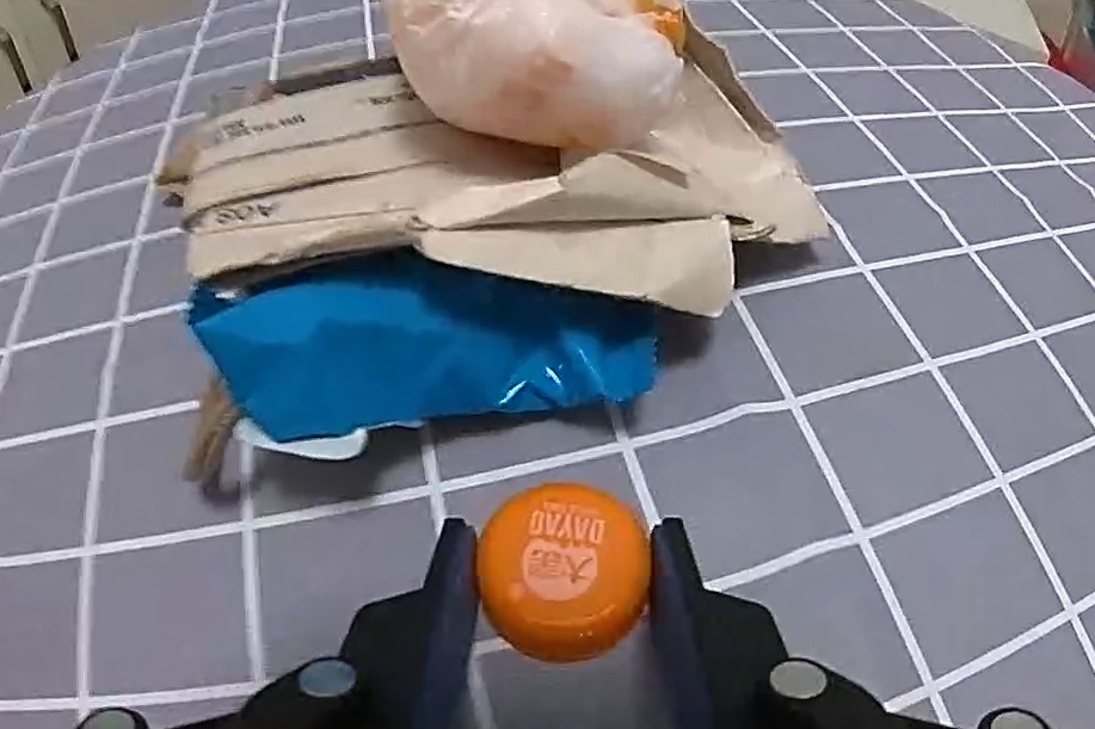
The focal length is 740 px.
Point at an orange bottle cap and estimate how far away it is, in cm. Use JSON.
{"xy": [563, 586], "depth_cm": 11.0}
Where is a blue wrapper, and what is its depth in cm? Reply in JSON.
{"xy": [417, 351], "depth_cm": 12.5}
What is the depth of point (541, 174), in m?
0.13
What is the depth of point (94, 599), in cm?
11.9
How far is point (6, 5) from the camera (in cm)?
53.9
